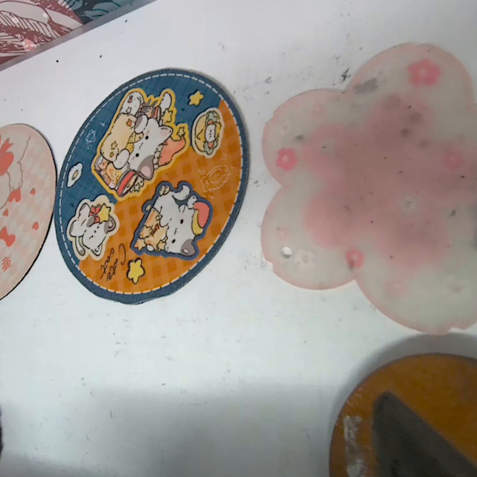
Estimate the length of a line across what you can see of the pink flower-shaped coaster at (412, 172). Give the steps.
True span ≈ 13.5 cm
Opposite edges: (325, 288), (471, 83)
Apparent span = √((471 - 325)² + (288 - 83)²) = 252 px
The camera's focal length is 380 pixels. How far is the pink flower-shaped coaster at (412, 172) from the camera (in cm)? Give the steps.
Depth = focal length × true span / apparent span = 380 × 13.5 / 252 = 20.4 cm
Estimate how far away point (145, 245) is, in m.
0.28
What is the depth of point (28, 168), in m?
0.37
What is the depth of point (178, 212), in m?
0.28
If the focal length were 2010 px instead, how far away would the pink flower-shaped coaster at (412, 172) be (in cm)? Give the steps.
Depth = focal length × true span / apparent span = 2010 × 13.5 / 252 = 107.7 cm
